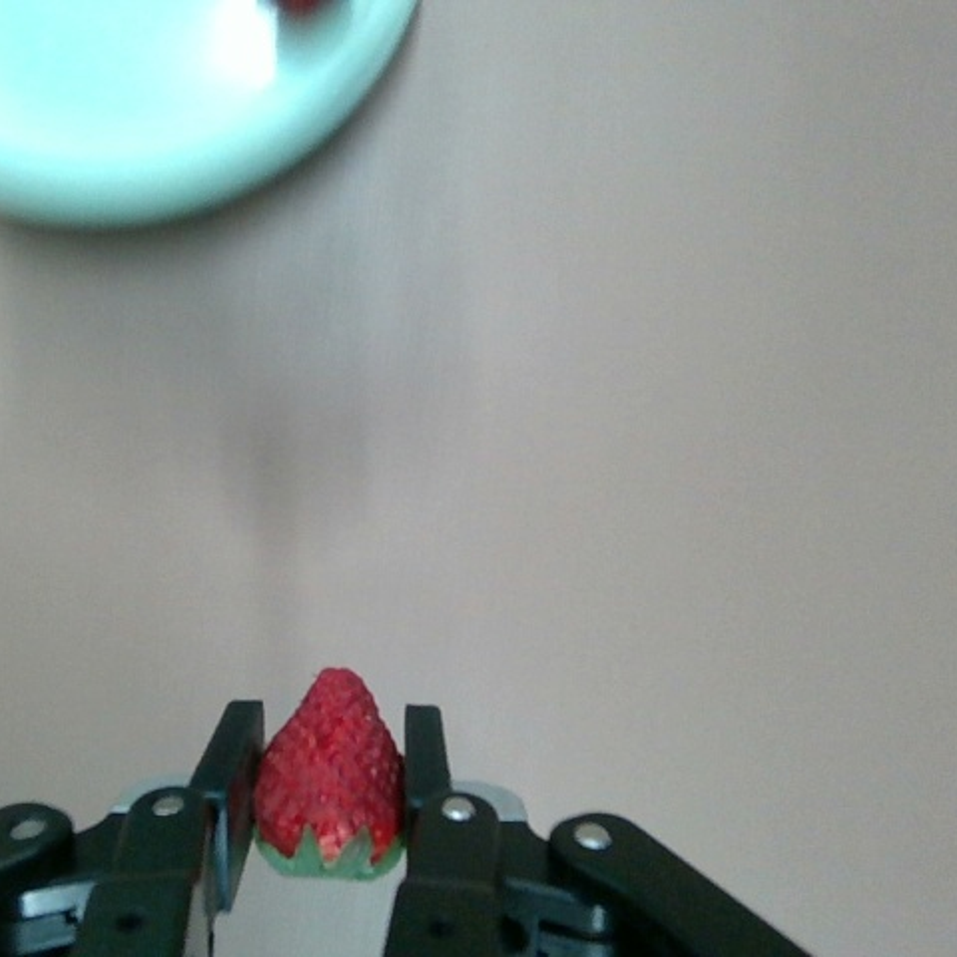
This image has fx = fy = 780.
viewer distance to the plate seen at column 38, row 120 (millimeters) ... 227
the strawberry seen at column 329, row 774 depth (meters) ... 0.133
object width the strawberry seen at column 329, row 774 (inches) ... 1.0
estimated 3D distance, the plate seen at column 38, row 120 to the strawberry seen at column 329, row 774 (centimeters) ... 20.6
